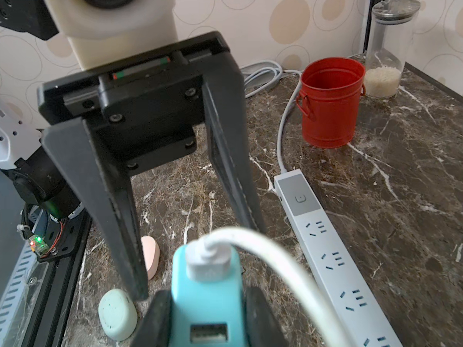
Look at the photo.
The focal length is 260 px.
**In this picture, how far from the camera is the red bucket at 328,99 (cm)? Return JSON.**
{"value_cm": 40.1}

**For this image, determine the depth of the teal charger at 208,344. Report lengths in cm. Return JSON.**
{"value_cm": 7.9}

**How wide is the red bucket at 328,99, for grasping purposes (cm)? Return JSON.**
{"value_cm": 9.7}

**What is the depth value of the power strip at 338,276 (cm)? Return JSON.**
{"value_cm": 29.0}

